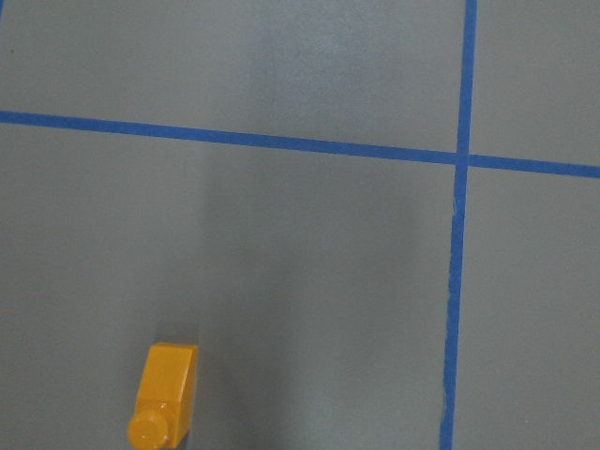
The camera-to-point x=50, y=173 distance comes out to 35.0cm.
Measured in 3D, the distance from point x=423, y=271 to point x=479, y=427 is 12.4cm.
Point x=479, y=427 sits 33.0cm from the camera.
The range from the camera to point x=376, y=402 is 33.1cm.
